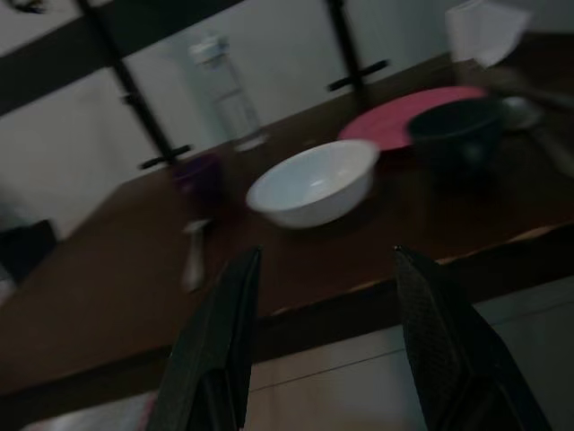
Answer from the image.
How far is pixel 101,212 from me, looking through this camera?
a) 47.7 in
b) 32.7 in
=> b
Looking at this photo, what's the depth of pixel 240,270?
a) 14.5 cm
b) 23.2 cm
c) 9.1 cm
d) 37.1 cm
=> c
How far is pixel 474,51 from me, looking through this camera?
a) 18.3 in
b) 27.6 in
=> b
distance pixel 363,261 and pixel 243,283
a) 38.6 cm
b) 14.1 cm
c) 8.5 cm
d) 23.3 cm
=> d
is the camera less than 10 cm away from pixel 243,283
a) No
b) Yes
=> b
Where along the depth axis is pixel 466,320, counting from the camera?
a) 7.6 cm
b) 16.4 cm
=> a
